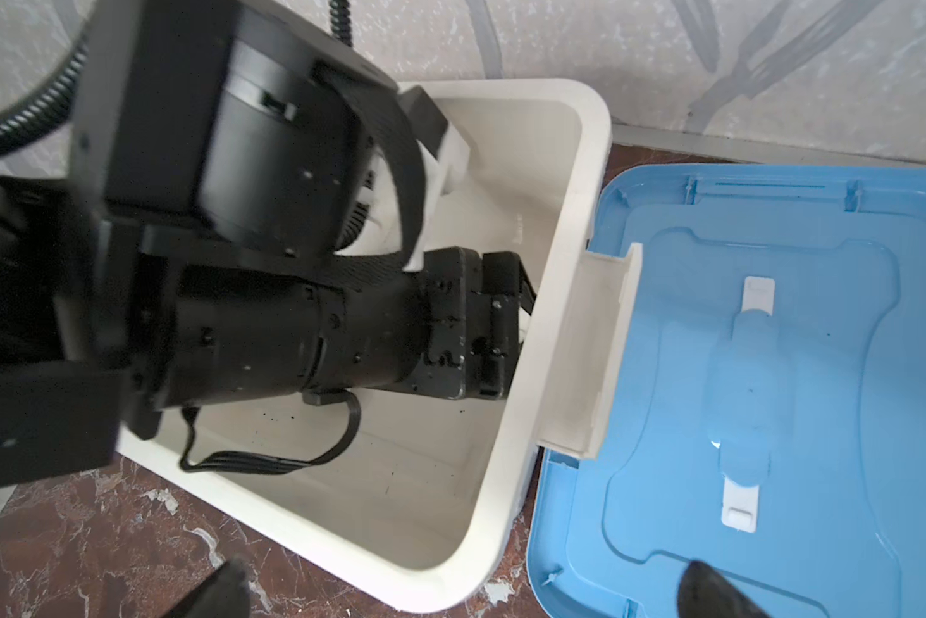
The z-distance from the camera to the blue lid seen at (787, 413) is 28.1 cm.
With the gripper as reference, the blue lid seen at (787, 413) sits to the right.
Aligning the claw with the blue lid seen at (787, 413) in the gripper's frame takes 22.0 cm right and 8.2 cm down.
